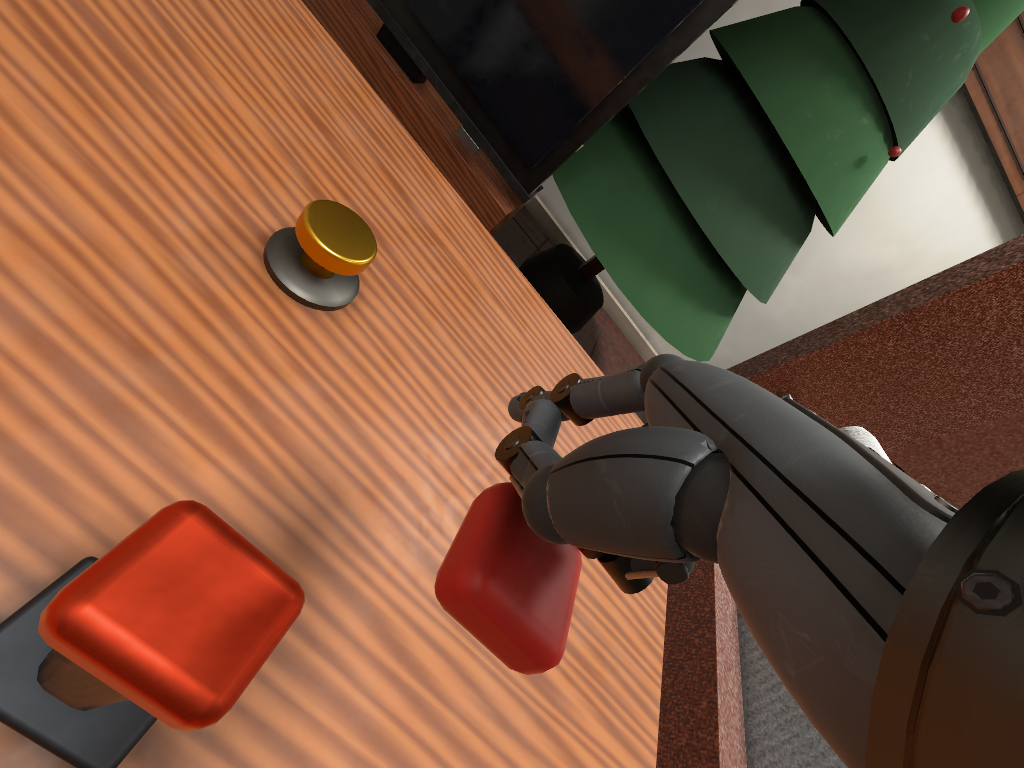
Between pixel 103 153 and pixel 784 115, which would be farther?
pixel 784 115

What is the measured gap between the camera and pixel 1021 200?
201.7 centimetres

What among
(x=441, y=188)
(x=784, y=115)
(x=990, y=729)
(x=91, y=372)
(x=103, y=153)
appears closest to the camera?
(x=990, y=729)

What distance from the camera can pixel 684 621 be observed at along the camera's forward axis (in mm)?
1381

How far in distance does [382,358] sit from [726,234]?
1.31 m

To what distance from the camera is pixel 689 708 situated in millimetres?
1178

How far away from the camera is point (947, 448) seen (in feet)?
6.53

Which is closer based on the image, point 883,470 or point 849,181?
point 883,470

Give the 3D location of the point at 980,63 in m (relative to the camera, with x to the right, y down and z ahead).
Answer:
(1.923, -1.315, 1.837)

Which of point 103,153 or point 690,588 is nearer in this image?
point 103,153

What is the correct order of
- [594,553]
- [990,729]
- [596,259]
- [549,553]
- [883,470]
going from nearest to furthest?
[990,729] → [883,470] → [594,553] → [549,553] → [596,259]

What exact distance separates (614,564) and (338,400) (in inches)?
12.81

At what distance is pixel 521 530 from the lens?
0.14 metres

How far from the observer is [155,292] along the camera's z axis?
0.32m

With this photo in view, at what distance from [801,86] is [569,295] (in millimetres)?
1023

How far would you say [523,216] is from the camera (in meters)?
2.69

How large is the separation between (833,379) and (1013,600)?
94.55 inches

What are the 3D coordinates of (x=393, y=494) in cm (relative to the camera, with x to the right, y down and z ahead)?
(-10.3, 9.6, 38.7)

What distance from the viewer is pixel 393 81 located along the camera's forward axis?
1329 millimetres

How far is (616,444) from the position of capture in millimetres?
87

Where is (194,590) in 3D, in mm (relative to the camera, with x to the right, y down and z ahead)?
(-90, 59, 127)

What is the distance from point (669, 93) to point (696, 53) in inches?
43.02

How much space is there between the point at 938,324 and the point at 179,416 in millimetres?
2393
